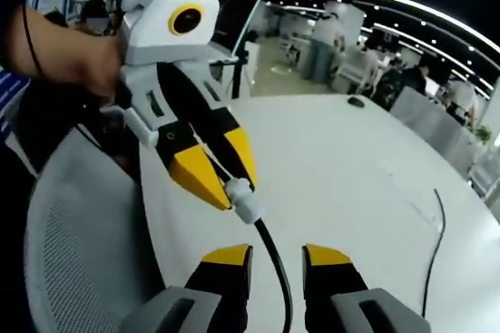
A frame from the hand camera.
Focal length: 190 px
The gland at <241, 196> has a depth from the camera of 4.7 inches.
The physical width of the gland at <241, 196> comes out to 0.7 inches.
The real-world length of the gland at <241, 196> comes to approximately 1.3 inches.
